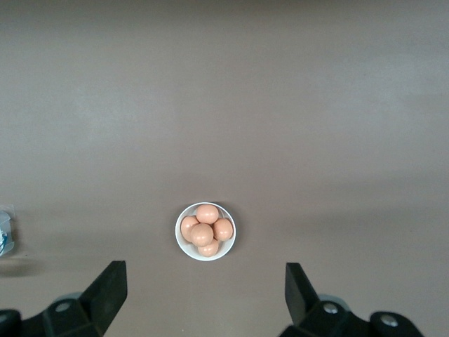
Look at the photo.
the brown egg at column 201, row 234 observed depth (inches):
20
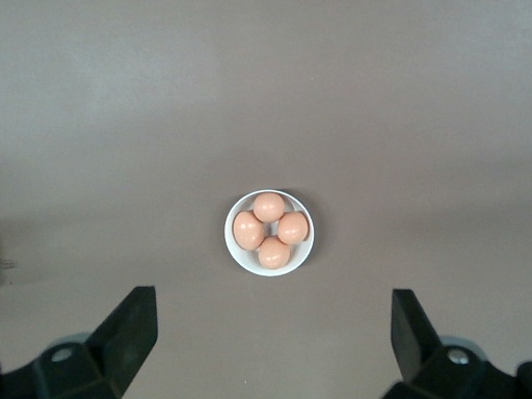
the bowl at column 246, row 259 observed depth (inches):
21
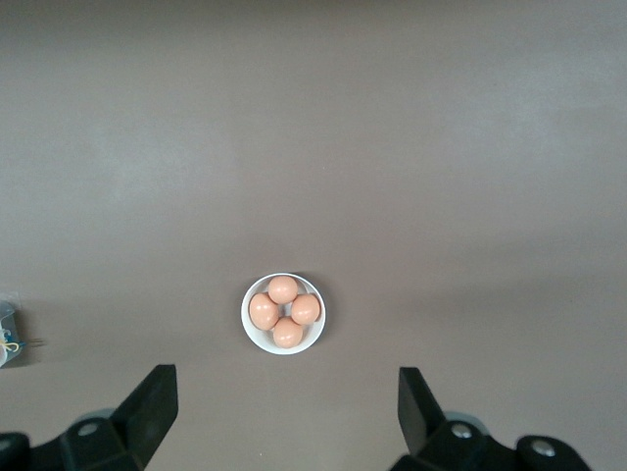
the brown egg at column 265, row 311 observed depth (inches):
21
